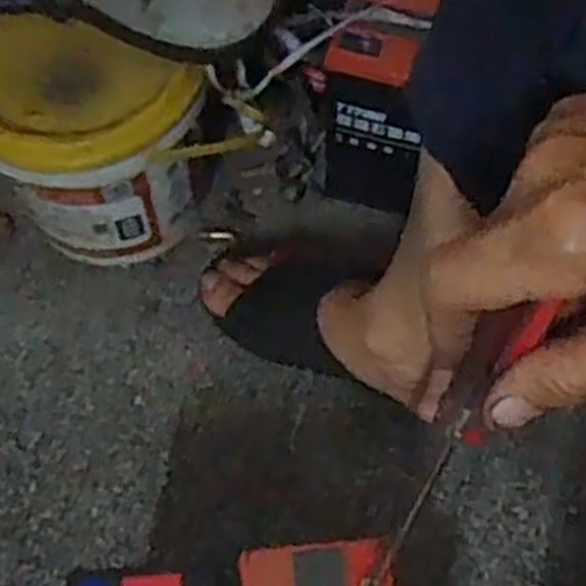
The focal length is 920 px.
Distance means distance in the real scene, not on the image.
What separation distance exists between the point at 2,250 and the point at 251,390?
0.746 ft

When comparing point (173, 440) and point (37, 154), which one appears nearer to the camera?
point (37, 154)

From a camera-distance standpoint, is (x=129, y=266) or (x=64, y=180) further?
(x=129, y=266)

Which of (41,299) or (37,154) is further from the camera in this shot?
(41,299)

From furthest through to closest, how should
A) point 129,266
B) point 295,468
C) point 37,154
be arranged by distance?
point 129,266 > point 295,468 > point 37,154

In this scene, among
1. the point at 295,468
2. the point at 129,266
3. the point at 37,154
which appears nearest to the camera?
the point at 37,154

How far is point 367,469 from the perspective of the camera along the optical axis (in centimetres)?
63.8

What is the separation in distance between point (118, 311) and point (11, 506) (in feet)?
0.526

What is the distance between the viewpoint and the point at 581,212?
0.779 ft

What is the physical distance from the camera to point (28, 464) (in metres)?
0.642

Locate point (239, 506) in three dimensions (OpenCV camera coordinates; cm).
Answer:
(-3.7, 14.7, 62.7)

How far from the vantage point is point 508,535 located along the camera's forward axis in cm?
61.2

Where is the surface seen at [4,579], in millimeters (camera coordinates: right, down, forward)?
(-191, 189, 603)

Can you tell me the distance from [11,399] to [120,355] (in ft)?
0.274

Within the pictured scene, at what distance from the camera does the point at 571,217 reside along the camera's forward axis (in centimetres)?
23.8

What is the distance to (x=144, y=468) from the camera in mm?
641

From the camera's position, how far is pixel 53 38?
0.590 meters

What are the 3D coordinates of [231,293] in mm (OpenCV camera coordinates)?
(-45, 0, 666)

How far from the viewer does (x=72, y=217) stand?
2.112 ft

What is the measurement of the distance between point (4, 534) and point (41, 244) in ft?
0.736

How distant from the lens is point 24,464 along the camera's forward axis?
642mm

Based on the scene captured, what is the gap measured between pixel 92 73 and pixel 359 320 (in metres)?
0.230

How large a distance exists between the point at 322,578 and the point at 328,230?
340 millimetres
